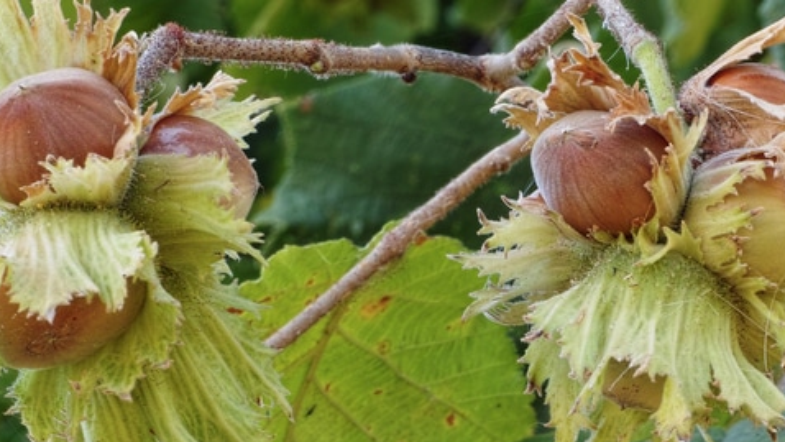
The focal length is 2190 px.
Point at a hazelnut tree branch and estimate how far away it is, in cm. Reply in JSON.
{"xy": [403, 237], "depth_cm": 27.8}
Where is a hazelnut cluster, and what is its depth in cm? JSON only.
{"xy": [679, 245], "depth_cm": 23.7}
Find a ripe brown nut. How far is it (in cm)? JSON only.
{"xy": [61, 329], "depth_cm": 23.3}
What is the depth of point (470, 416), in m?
0.317
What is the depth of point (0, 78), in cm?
24.0
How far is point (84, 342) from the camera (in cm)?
23.5
